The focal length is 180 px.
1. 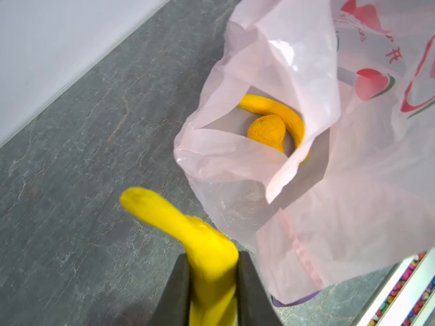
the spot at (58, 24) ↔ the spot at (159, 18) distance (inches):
9.0
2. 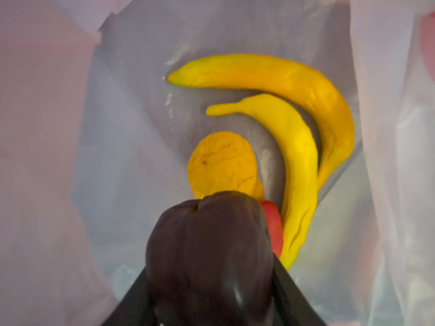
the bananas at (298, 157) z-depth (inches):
6.5
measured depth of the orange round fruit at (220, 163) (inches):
5.5
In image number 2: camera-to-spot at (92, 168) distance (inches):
8.0
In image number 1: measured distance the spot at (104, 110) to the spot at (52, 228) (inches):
9.9
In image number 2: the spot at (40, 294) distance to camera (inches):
9.4
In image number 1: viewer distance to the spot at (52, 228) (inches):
13.9
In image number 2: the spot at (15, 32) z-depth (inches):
6.9
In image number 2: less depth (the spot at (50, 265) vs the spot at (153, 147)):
spot at (153, 147)
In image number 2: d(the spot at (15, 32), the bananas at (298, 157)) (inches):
12.0
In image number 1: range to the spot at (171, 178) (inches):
14.1
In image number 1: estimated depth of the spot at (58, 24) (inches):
15.0
